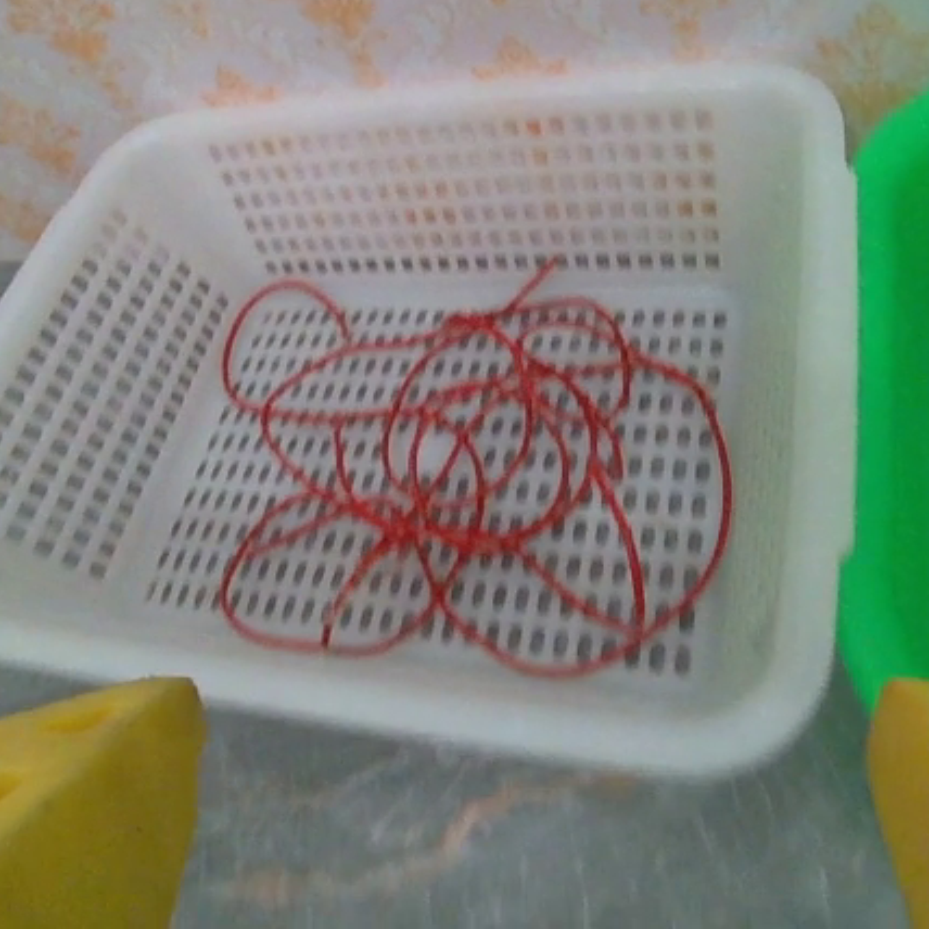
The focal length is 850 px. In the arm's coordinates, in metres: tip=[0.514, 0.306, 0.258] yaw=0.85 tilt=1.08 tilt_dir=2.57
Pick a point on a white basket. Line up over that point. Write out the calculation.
White basket: at (799, 433)
Going straight down, the gripper lands at: (726, 893)
Offset right in the picture ~ 0.043 m
Offset up in the picture ~ 0.111 m
Picture right, in the arm's axes = (cos(yaw), sin(yaw)) = (cos(0.85), sin(0.85)) = (0.660, 0.751)
Picture up, in the arm's axes = (-sin(yaw), cos(yaw)) = (-0.751, 0.660)
Move = offset right * picture right + offset up * picture up = 0.043 * (0.660, 0.751) + 0.111 * (-0.751, 0.660) = (-0.055, 0.106) m
Target = tip + move = (0.514, 0.306) + (-0.055, 0.106) = (0.459, 0.412) m
Length of the move = sqrt((-0.055)**2 + 0.106**2) = 0.119 m
Lined up to begin with (within 0.02 m)? 0.119 >= 0.02, so no
